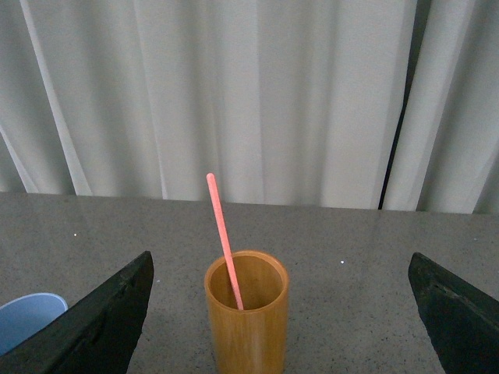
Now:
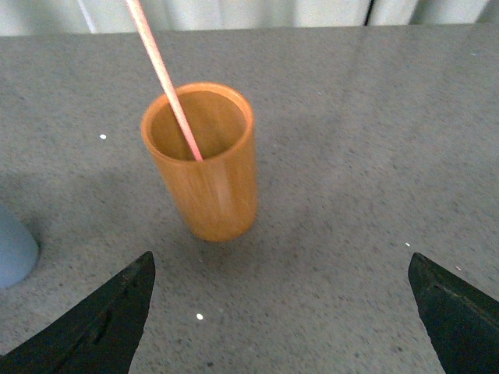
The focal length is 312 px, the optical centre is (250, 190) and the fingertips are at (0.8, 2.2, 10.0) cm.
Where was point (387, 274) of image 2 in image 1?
out of view
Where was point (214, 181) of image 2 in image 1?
[254, 331]
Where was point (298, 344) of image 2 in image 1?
out of view
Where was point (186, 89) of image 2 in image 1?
[239, 253]
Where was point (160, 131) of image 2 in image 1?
[216, 282]
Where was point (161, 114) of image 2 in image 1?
[219, 270]
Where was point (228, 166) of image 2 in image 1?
[267, 318]
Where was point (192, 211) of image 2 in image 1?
[231, 357]
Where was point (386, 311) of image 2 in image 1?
out of view
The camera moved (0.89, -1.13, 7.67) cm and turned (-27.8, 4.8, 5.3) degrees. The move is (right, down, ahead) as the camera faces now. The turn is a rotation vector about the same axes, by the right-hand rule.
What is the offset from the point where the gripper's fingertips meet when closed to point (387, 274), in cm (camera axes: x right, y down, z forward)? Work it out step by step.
Same point in image 1: out of view, so can't triangulate
Depth ≈ 28.4 cm
Right of the camera = (x - centre x) * depth / focal length = (387 - 250) * 28.4 / 312 = 12.5 cm
Down from the camera = (y - centre y) * depth / focal length = (274 - 190) * 28.4 / 312 = 7.6 cm
Offset = (right, down, depth) - fingertips = (12.5, 7.6, 28.4) - (0.8, 2.2, 10.0) = (11.7, 5.4, 18.4) cm
If I closed now, would that point be between the fingertips? no
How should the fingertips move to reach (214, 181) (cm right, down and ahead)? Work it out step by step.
Same point in image 1: (254, 331)
Lens distortion: small
Without the rotation = (254, 331) rotated by (27.8, -4.8, -5.3) degrees = (233, 172)
Disparity in x = 233 - 214 = 19 px
Pixels from centre = 233 - 250 = -17 px
Depth = (focal length * move right - pixels from centre * move ahead) / disparity = (312 * 0.89 - (-17) * 7.67) / 19 = (277.68 - (-130.39)) / 19 = 408.07 / 19 = 21.5 cm
Right of the camera = (x - centre x) * depth / focal length = (214 - 250) * 21.5 / 312 = -2.5 cm
Down from the camera = (y - centre y) * depth / focal length = (181 - 190) * 21.5 / 312 = -0.6 cm
Offset = (right, down, depth) - fingertips = (-2.5, -0.6, 21.5) - (0.8, 2.2, 10.0) = (-3.3, -2.8, 11.5) cm
If I closed now, would that point be between the fingertips? no
